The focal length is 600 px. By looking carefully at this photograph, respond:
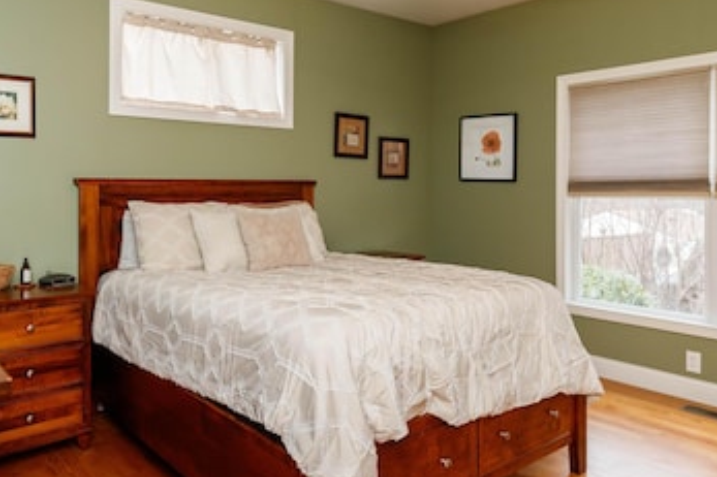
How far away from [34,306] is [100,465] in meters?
0.79

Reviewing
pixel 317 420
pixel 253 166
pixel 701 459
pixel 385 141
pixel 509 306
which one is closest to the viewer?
pixel 317 420

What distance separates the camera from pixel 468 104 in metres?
4.83

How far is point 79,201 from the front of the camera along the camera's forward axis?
10.7 ft

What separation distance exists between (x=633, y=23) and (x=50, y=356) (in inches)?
153

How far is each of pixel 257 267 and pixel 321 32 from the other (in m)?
1.99

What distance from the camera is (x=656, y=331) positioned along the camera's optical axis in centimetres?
395

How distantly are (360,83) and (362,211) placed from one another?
1.00 metres

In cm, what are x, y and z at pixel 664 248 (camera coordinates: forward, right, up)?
(396, 194, -5)

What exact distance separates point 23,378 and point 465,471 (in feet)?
6.46

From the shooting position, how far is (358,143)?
4626 millimetres

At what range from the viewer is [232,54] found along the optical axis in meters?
3.88

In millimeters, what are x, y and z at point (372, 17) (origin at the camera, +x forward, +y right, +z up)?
(4637, 108, 1758)

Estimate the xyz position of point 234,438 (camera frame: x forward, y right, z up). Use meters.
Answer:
(2.13, -0.44, -0.69)

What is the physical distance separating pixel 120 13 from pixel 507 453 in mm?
3053

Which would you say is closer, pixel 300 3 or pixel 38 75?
pixel 38 75

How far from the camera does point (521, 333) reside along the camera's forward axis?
8.32ft

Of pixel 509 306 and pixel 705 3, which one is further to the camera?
pixel 705 3

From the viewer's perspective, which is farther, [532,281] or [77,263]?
[77,263]

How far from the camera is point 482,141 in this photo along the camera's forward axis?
4.74 m

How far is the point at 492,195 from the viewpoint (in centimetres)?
471

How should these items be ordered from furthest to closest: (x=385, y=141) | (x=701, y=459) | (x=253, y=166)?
(x=385, y=141), (x=253, y=166), (x=701, y=459)

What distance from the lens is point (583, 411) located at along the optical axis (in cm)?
287
